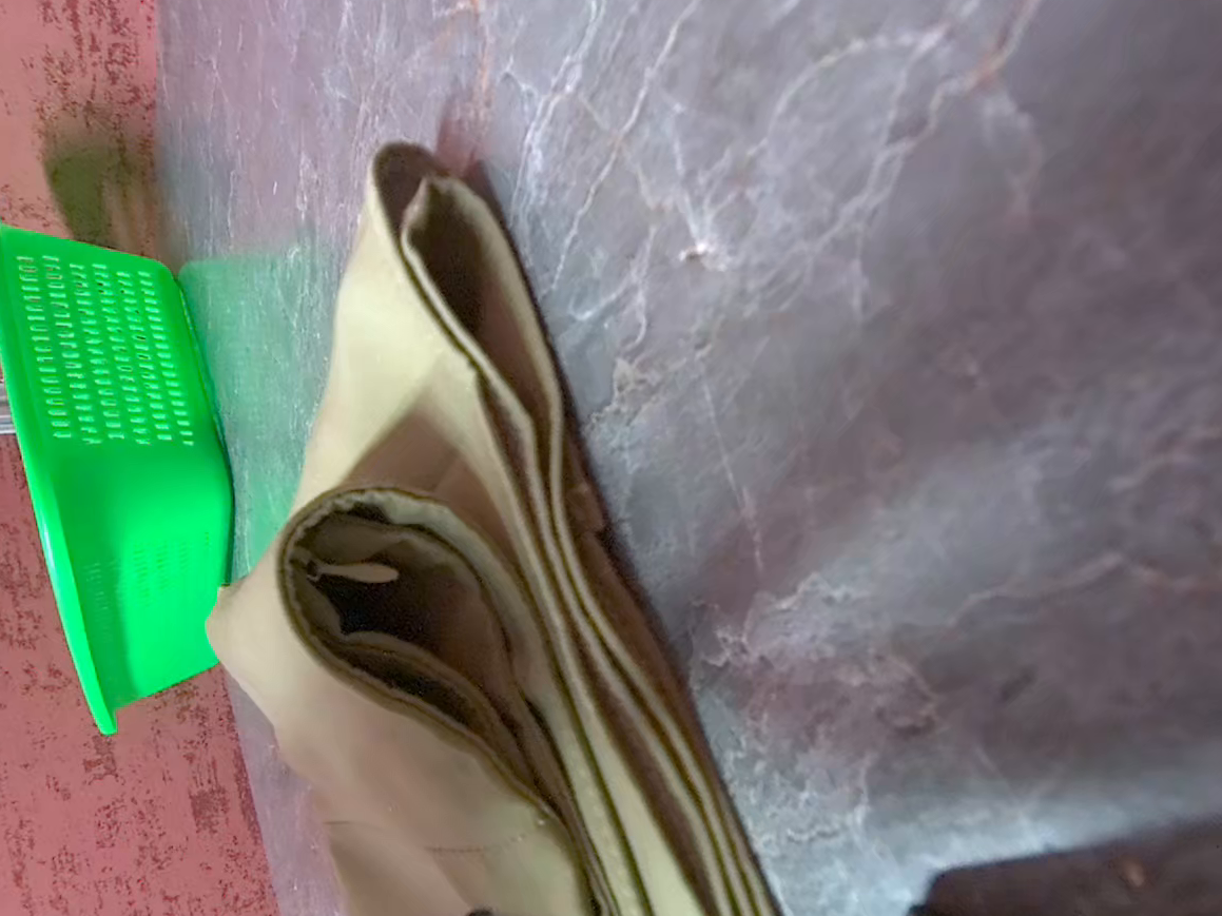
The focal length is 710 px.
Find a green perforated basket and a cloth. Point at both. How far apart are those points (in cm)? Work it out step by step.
Green perforated basket: at (108, 388), depth ~ 44.0 cm
Cloth: at (431, 678), depth ~ 14.7 cm
Offset in the image plane ~ 32.8 cm
Depth offset = 44.0 - 14.7 = 29.3 cm
Distance = sqrt(offset in the image plane**2 + depth offset**2) = sqrt(32.8**2 + 29.3**2) = 44.0 cm
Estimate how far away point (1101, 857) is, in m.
0.075
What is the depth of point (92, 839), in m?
0.669
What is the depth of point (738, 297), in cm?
10.2
